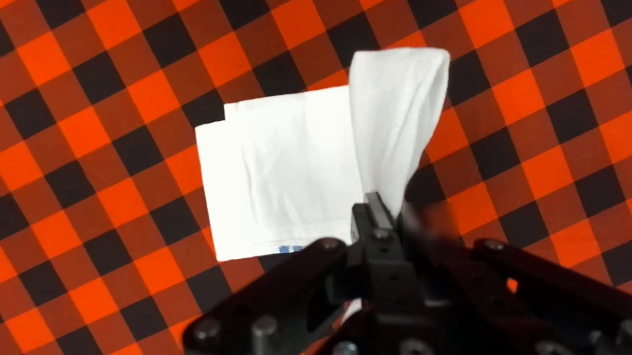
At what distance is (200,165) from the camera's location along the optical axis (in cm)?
36.9

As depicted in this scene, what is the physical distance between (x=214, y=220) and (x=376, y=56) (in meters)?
0.265

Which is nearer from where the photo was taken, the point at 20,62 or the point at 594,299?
the point at 594,299

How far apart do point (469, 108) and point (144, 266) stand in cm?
37.2

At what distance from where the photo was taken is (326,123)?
1.179 ft

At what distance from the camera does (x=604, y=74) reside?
1.150 ft

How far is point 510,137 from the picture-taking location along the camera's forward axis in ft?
1.183

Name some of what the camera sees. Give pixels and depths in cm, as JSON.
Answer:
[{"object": "cloth", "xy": [296, 162], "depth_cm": 36.5}]

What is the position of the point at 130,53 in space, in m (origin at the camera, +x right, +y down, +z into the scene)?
(-0.181, -0.122, 0.355)

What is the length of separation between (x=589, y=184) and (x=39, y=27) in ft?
1.862

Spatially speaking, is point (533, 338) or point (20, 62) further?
point (20, 62)

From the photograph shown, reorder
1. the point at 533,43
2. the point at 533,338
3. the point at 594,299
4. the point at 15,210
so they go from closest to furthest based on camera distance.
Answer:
1. the point at 533,338
2. the point at 594,299
3. the point at 533,43
4. the point at 15,210

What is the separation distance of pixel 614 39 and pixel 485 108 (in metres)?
0.134

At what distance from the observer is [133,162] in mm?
370

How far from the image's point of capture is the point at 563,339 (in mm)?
77

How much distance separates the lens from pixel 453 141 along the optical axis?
0.362 metres

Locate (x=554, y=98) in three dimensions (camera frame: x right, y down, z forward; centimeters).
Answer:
(23.4, -7.7, 35.5)

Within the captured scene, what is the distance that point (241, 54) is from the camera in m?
0.354
